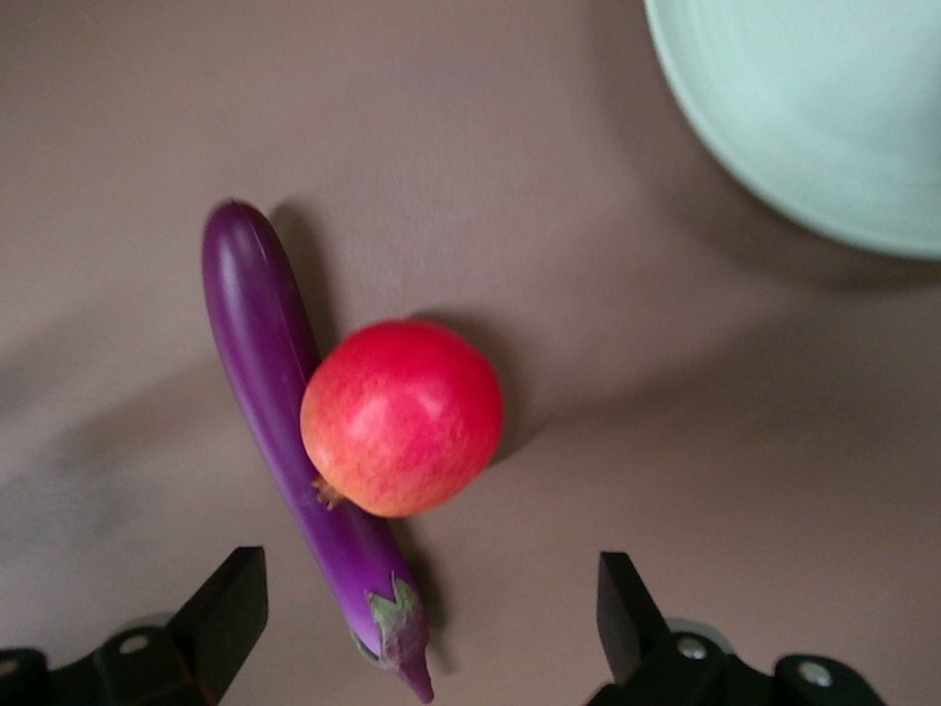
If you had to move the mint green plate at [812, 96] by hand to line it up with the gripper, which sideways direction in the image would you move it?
Left.
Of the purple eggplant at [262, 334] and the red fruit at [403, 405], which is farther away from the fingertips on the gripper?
The purple eggplant.
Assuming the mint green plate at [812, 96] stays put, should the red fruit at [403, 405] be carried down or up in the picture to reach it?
Up.
